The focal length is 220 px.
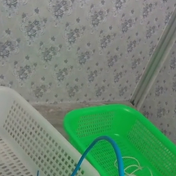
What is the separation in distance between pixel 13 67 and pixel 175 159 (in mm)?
505

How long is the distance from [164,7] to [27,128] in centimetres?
59.1

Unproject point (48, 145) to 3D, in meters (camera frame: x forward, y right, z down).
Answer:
(0.482, -0.083, 0.122)

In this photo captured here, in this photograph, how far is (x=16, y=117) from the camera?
0.545 meters

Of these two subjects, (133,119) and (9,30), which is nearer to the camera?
(9,30)

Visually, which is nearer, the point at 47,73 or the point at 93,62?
the point at 47,73

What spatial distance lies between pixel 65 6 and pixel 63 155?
384 mm

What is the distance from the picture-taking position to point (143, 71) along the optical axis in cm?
90.3

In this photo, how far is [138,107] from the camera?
961 millimetres

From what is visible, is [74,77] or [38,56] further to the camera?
[74,77]

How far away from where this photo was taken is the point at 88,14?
0.653 metres

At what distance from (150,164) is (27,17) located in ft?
1.675

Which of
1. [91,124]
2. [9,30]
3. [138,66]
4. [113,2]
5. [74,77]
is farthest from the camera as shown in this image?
[138,66]

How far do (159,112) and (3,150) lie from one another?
23.48 inches

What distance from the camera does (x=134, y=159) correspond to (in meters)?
0.616

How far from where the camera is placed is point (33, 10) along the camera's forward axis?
0.582 metres

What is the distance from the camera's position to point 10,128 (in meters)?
0.554

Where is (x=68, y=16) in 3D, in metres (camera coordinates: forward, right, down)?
(0.631, -0.050, -0.191)

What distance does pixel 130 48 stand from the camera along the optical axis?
0.799m

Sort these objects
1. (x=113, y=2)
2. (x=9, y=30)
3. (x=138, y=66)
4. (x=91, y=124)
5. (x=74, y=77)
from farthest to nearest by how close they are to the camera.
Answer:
(x=138, y=66), (x=74, y=77), (x=113, y=2), (x=91, y=124), (x=9, y=30)

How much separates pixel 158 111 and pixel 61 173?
0.546m

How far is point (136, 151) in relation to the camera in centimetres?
64.8

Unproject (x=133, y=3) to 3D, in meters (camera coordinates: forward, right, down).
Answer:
(0.698, 0.141, -0.260)
